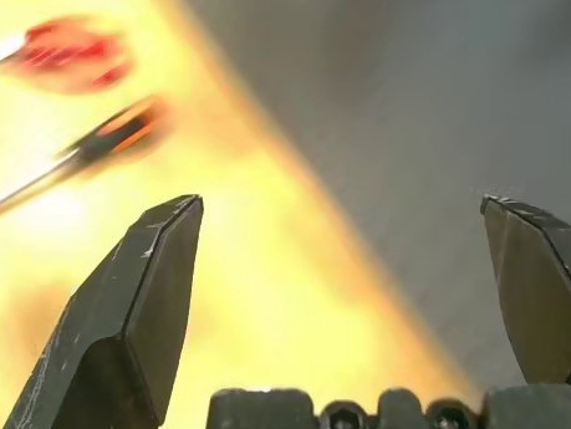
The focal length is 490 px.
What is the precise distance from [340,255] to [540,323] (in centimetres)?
30.0

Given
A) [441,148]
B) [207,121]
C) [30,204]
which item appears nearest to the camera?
[441,148]

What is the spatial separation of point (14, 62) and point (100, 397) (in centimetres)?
43.6

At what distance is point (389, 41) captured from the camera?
28.6cm

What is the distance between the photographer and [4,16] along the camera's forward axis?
46.2cm

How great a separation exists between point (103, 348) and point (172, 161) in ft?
1.127

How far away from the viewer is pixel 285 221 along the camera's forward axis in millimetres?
401

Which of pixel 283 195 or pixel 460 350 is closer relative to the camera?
pixel 460 350

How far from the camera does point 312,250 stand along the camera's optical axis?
391 mm

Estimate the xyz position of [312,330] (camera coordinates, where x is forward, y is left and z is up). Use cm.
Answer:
(34.9, -2.0, -8.0)

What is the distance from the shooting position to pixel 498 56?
9.27 inches

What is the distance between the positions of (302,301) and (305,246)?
0.049 metres

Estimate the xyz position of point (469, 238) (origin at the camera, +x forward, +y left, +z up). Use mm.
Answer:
(286, -108, -14)

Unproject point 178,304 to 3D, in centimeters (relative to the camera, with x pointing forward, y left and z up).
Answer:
(11.0, 2.3, -1.9)

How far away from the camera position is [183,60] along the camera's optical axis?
0.493 metres

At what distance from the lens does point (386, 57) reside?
29.2 centimetres

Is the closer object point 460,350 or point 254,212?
point 460,350

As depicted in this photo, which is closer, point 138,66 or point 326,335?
point 326,335

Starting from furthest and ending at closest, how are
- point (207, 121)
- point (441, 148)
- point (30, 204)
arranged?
point (207, 121)
point (30, 204)
point (441, 148)

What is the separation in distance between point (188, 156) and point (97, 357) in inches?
13.79

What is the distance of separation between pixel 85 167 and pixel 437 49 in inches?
10.64

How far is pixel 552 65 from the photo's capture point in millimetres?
216

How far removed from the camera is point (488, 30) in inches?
9.25
